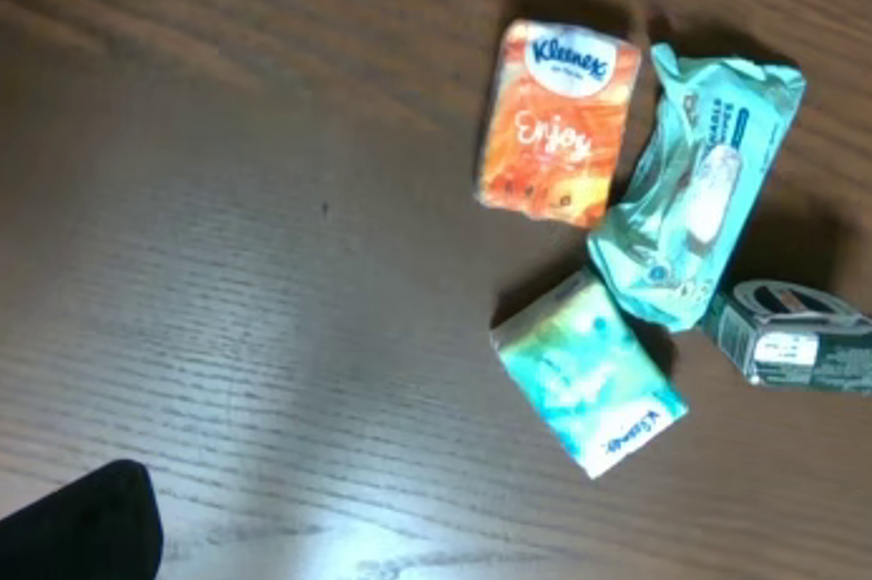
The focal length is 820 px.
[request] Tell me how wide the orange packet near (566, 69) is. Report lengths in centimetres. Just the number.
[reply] 5.1
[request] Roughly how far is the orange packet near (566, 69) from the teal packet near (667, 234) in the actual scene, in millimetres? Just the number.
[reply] 77
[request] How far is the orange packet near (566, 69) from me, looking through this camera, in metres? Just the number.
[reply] 0.313
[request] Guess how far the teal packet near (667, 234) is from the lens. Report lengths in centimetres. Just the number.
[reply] 32.9
